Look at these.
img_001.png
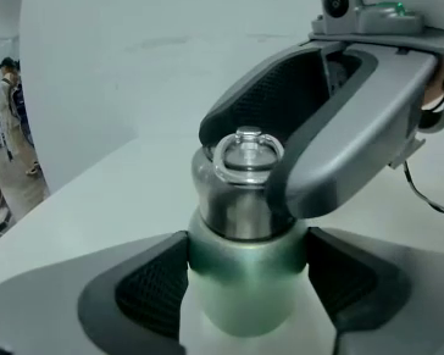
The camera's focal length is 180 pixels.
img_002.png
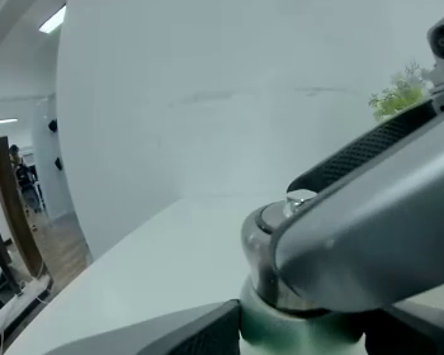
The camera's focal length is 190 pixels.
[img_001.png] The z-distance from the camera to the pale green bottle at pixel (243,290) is 9 cm.
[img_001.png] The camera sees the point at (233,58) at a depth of 43 cm.
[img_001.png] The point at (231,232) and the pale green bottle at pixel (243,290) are 4 cm apart.
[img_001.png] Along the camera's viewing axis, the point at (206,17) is 39 cm out.
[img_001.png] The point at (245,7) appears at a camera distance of 36 cm.
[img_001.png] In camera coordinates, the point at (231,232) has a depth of 8 cm.
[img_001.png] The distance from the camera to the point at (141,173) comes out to 37 cm.
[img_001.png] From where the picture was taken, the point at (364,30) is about 6 cm away.
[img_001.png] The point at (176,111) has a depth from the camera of 53 cm.
